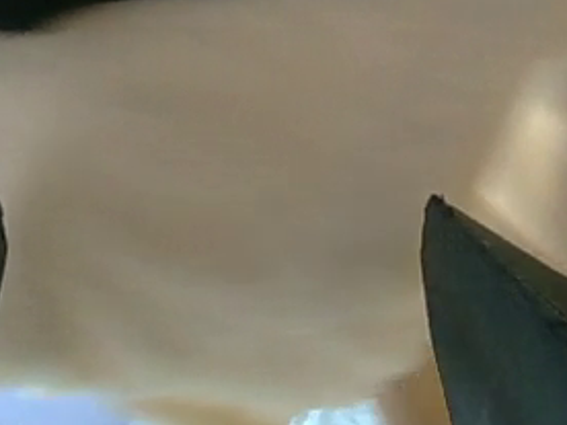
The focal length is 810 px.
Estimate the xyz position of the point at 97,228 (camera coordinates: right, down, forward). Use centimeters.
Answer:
(-4.0, 0.3, 17.4)

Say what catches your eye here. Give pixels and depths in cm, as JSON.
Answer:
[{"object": "cloth", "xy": [183, 189], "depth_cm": 17.6}]

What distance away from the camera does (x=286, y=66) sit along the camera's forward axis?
0.177 meters

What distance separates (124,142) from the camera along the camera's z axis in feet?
0.565

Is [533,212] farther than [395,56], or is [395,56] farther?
[533,212]

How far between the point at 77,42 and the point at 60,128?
0.019 metres

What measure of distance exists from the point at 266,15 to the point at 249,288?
6.1 centimetres

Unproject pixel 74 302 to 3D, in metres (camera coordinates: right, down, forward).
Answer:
(-0.045, 0.019, 0.175)

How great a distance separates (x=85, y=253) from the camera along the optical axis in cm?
17.4

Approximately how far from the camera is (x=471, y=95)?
0.608 ft

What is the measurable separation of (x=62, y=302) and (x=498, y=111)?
0.350 ft

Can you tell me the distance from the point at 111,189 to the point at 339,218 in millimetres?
51

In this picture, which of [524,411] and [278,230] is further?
[278,230]

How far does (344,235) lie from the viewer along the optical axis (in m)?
0.184

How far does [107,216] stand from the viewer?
174 millimetres

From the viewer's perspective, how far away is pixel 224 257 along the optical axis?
0.591ft

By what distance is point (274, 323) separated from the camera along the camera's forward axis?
18.7 centimetres

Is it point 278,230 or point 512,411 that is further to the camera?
point 278,230
